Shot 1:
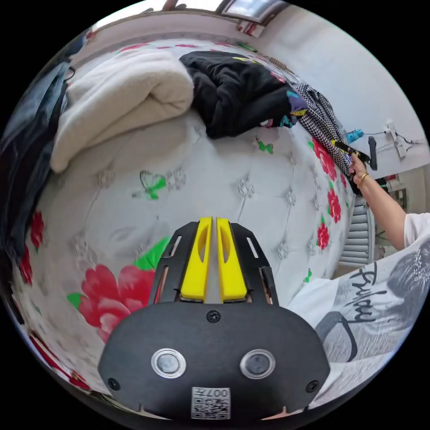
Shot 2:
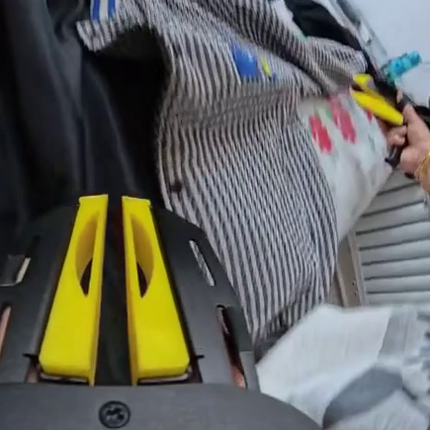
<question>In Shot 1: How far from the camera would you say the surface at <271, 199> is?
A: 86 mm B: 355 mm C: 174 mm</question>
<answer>C</answer>
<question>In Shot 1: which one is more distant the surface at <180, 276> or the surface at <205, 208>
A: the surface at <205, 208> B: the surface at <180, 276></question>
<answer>A</answer>
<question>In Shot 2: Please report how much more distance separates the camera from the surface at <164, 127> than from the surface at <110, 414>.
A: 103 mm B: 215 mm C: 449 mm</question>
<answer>B</answer>
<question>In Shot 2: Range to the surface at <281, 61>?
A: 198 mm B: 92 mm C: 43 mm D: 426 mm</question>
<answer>D</answer>
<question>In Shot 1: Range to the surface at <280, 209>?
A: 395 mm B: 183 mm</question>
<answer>B</answer>
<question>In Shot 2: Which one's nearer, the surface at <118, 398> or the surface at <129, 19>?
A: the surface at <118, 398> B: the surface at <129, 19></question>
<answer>A</answer>
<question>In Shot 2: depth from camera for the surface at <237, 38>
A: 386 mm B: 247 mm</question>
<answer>A</answer>
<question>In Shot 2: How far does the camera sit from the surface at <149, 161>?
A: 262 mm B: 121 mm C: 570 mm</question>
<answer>A</answer>
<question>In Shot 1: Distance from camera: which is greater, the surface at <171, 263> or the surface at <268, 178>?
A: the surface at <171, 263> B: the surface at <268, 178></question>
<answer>B</answer>
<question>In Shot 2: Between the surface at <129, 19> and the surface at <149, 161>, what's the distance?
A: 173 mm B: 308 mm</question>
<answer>A</answer>
